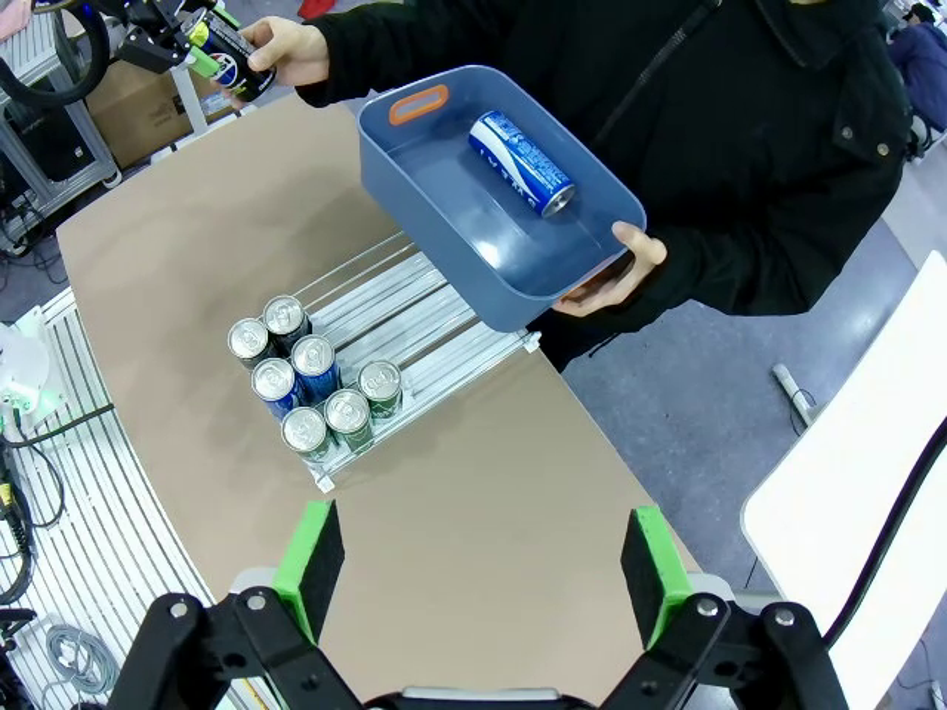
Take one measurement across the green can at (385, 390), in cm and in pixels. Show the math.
Real span ~ 4.6 cm
Opposite edges: (361, 390), (401, 390)
Span in pixels = 401 - 361 = 40 px
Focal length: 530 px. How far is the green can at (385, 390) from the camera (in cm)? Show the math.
Distance from the camera = focal length * real span / span in pixels = 530 * 4.6 / 40 = 61.0 cm
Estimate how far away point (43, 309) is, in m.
0.83
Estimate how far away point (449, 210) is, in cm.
58.5
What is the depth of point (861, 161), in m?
0.46
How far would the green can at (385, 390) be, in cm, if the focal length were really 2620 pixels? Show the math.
Distance from the camera = focal length * real span / span in pixels = 2620 * 4.6 / 40 = 301.3 cm
